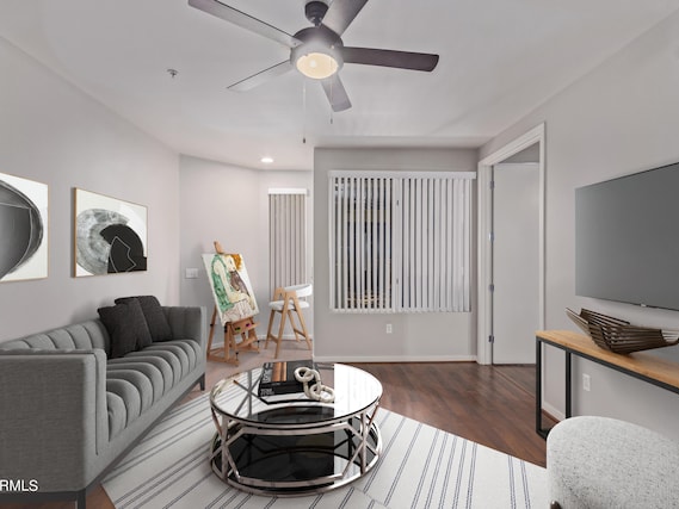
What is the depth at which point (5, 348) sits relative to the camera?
2.06 m

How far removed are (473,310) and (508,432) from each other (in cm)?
190

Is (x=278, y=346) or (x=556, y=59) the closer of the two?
(x=556, y=59)

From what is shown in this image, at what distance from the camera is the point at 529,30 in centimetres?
214

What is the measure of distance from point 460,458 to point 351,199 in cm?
292

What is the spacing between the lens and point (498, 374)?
4.06 meters

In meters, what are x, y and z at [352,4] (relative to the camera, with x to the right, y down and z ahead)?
(0.05, -1.04, 1.52)

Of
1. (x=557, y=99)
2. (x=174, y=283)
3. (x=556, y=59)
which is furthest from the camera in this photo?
(x=174, y=283)

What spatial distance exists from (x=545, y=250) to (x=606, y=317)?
97 centimetres

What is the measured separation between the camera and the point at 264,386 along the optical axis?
241 cm

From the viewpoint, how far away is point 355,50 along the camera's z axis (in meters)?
1.83

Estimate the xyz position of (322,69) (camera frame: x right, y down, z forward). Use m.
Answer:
(-0.09, -0.97, 1.90)

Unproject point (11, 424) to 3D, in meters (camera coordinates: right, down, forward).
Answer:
(-1.55, 0.80, 1.70)

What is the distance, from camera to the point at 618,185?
2.32 m

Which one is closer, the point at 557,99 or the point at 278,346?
the point at 557,99

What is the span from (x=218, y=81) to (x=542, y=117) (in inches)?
107

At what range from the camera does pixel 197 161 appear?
16.3 ft

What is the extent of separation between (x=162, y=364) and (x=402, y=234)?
9.62ft

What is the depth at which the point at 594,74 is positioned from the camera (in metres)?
2.57

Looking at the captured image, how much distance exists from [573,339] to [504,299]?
6.13 feet

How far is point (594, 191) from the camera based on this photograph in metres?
2.53

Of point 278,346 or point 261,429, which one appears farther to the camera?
point 278,346

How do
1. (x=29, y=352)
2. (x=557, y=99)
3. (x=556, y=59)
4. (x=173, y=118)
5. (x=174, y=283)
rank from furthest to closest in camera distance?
(x=174, y=283)
(x=173, y=118)
(x=557, y=99)
(x=556, y=59)
(x=29, y=352)
